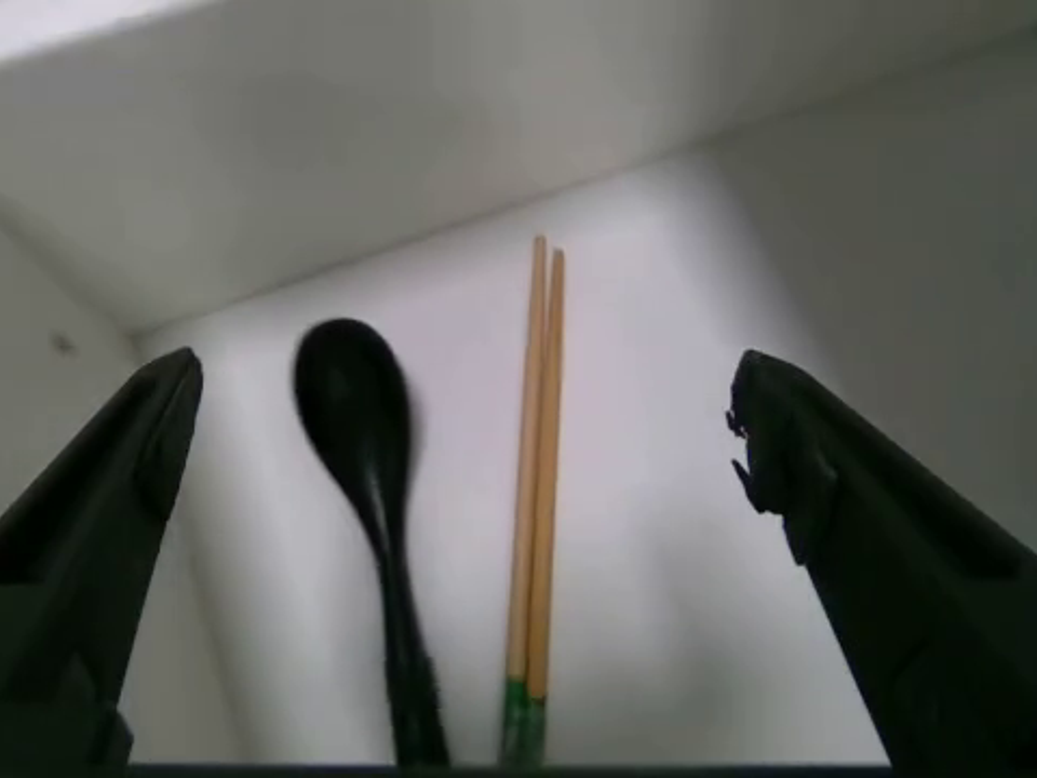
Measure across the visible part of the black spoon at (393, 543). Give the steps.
Physical span ≈ 12.7 cm
Edge pixels: (330, 320), (440, 707)
Apparent span = √((440 - 330)² + (707 - 320)²) = 402 px
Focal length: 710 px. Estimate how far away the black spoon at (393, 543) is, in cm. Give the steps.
Depth = focal length · physical span / apparent span = 710 · 12.7 / 402 = 22.4 cm
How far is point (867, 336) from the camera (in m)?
0.24
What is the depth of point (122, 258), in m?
0.21
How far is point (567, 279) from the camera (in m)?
0.25
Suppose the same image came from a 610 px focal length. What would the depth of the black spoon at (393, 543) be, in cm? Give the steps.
Depth = focal length · physical span / apparent span = 610 · 12.7 / 402 = 19.3 cm
